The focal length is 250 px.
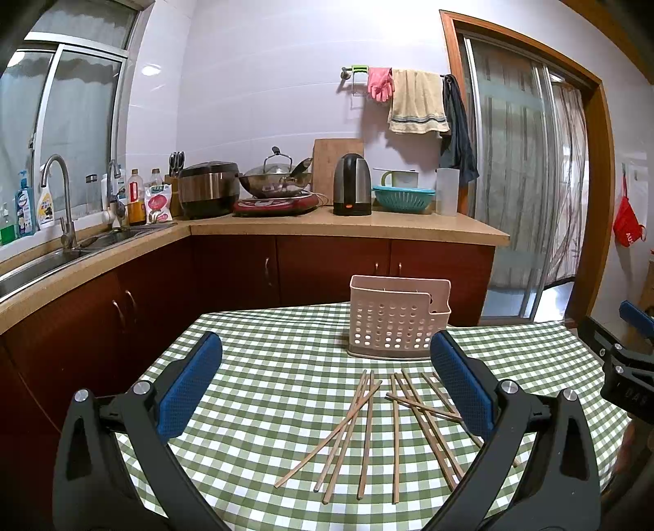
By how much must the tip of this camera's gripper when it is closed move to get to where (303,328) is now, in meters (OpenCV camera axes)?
(-0.050, 0.112, 0.423)

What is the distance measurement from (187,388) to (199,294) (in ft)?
3.217

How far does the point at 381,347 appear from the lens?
44.2cm

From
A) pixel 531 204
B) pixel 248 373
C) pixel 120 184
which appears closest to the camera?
pixel 248 373

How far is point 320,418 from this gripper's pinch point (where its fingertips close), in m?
0.271

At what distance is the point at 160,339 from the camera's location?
27.09 inches

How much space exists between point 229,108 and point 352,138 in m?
0.760

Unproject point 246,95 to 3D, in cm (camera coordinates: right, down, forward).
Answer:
(-46.1, -97.2, 117.2)

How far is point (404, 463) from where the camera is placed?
234mm

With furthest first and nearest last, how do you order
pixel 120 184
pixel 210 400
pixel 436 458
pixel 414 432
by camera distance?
pixel 120 184 > pixel 210 400 > pixel 414 432 > pixel 436 458

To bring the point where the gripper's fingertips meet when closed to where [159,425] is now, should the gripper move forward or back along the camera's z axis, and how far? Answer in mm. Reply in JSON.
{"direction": "back", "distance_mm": 75}

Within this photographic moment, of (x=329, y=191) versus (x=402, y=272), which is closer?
(x=402, y=272)

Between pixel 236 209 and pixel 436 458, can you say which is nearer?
pixel 436 458

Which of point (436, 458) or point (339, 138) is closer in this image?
point (436, 458)

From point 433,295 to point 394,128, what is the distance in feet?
3.154

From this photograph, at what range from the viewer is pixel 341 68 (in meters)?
1.002

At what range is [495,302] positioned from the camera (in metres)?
1.550

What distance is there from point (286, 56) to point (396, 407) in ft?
5.318

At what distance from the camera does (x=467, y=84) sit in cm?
103.1

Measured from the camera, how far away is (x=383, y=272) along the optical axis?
79.0 centimetres

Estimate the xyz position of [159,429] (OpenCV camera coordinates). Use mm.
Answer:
(-53, 53, 53)

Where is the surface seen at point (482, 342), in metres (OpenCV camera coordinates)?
(0.347, 0.176, 0.464)

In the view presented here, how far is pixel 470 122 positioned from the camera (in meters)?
1.121

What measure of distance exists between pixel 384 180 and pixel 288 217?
45.1 cm

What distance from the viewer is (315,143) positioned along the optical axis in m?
1.196

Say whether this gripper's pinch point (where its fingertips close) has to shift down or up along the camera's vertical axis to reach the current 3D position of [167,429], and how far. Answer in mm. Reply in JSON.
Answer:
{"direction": "down", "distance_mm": 21}

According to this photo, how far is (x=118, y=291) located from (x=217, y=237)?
41.1 centimetres
